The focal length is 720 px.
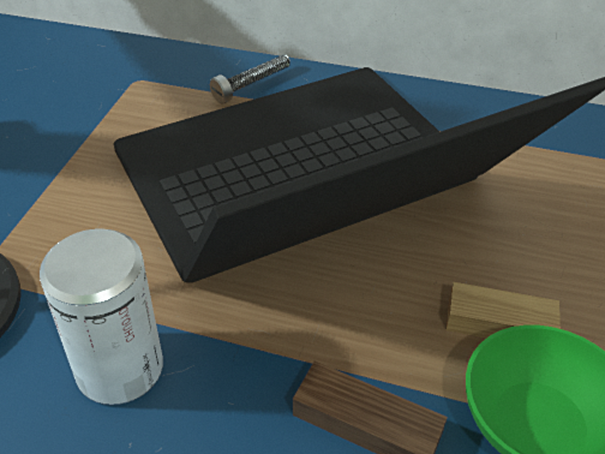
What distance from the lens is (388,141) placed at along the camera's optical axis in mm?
729

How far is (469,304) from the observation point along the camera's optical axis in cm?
56.9

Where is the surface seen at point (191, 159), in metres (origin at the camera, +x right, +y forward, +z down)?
(-0.110, 0.705, -0.067)

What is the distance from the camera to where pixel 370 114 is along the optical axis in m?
0.759

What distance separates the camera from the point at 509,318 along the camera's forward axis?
56.0 cm

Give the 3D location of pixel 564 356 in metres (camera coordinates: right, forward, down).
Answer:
(0.191, 0.537, 0.094)

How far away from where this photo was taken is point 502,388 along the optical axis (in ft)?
1.753

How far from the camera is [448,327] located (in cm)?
57.4

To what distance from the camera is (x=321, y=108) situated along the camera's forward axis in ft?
2.519

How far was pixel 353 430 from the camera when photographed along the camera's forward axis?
49.6 cm

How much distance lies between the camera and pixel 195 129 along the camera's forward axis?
0.740 meters

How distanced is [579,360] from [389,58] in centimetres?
73.6

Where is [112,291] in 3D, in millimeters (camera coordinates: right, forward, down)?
(-118, 444, 40)
